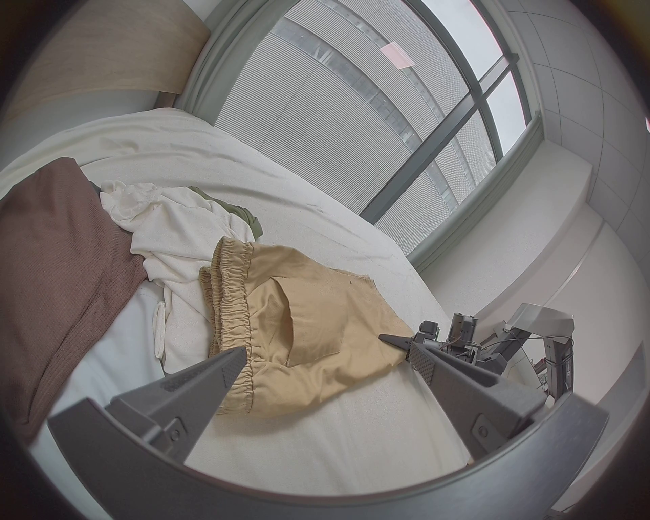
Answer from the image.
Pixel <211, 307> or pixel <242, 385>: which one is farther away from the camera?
Given pixel <211, 307> and pixel <242, 385>, the farther one from the lens is pixel <211, 307>.
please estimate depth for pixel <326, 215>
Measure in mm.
The camera sees pixel <326, 215> at a depth of 735 mm.
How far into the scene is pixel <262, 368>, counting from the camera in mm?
Pixel <262, 368> appears at a camera distance of 135 mm.
